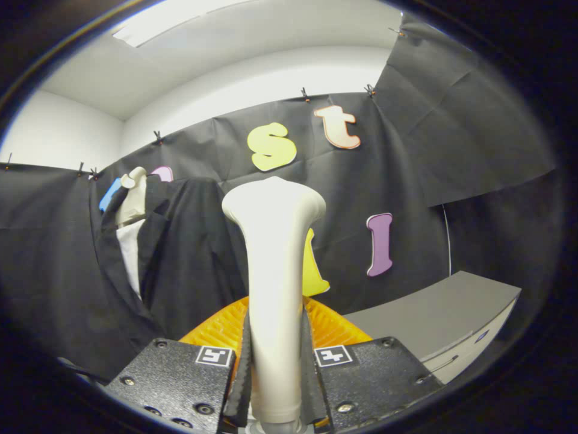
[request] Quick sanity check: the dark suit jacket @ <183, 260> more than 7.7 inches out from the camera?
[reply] yes
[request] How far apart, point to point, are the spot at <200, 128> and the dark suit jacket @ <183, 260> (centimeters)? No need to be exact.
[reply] 89
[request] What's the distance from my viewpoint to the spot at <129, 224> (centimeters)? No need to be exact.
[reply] 34
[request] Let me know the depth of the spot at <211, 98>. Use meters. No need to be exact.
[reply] 1.13
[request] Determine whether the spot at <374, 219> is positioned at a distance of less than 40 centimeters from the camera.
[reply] no
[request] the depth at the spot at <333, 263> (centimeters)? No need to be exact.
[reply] 75
